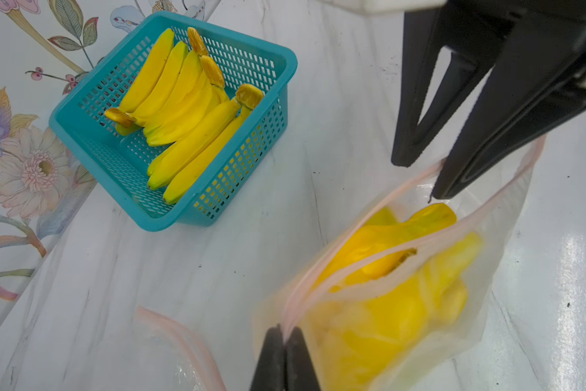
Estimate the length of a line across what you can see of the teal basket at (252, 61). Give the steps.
Physical size ≈ 26.2 cm
Opposite edges: (107, 190), (261, 40)
Apparent size = sqrt((261 - 107)^2 + (190 - 40)^2) = 215 px
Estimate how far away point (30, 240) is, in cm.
47.9
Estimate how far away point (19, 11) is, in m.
0.41
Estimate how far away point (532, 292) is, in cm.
26.9
